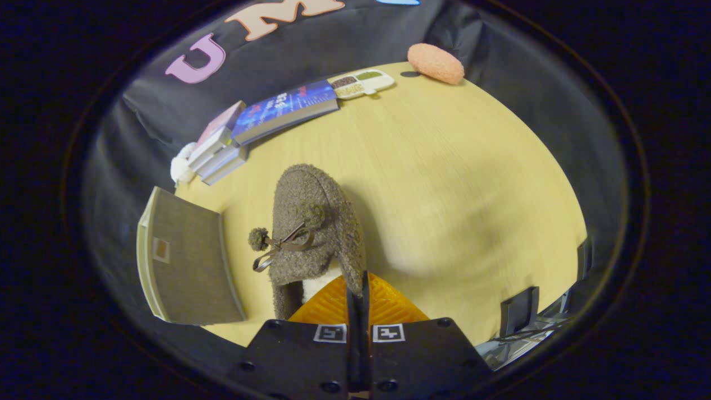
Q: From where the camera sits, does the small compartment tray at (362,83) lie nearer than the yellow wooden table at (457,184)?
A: no
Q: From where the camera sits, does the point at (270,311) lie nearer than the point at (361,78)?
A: yes
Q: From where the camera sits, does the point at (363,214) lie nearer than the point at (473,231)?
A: no
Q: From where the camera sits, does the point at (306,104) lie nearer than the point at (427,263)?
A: no
